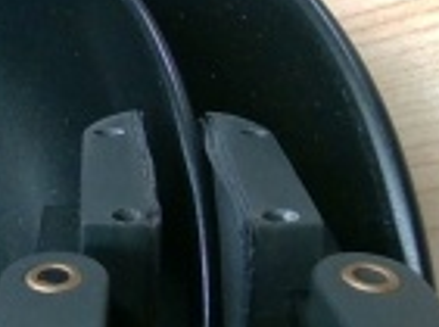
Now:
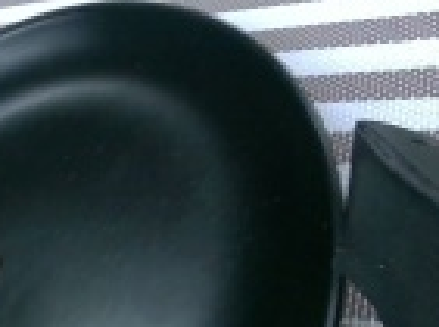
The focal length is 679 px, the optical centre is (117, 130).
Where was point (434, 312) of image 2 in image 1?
on the gripper
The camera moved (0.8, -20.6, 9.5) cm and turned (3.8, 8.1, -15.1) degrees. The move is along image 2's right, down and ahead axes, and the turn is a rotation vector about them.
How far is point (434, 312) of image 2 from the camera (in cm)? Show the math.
Same point in image 1: it moves with the camera, so can't triangulate
Estimated depth ≈ 8.1 cm
